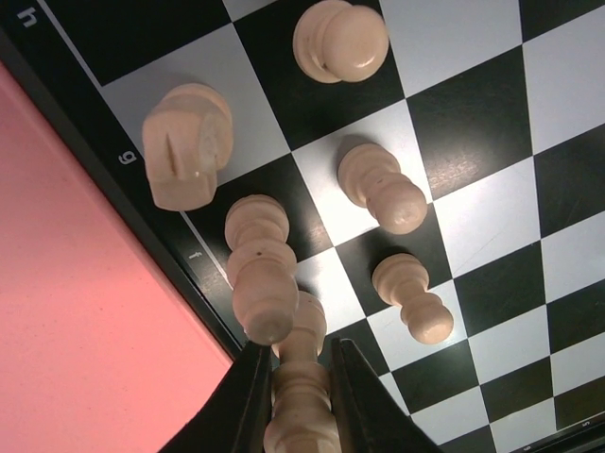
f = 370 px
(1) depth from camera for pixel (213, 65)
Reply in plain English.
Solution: About 3.2in.
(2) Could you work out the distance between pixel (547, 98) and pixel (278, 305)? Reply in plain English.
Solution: The distance is about 3.6in.
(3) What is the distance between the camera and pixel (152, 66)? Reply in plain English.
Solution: I'd estimate 3.1in.
